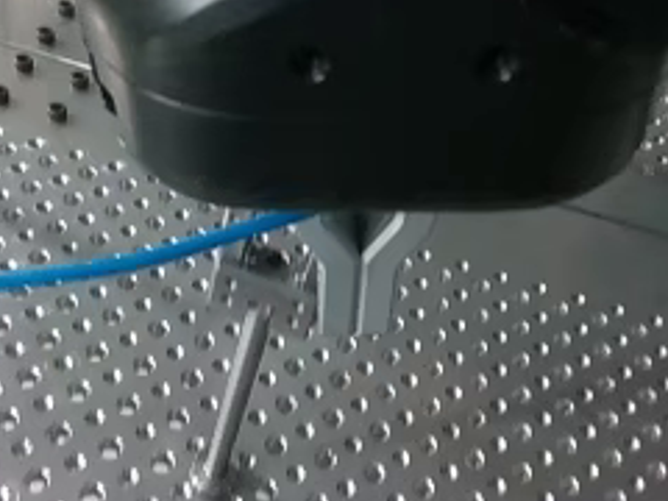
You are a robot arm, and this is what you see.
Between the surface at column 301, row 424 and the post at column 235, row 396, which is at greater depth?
surface at column 301, row 424

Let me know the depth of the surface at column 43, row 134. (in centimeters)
41.7

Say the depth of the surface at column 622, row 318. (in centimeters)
42.6

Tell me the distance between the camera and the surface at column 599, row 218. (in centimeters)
47.8

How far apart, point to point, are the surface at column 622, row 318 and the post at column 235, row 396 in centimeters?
23.3

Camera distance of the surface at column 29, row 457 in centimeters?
29.9

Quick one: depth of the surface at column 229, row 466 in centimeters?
31.6

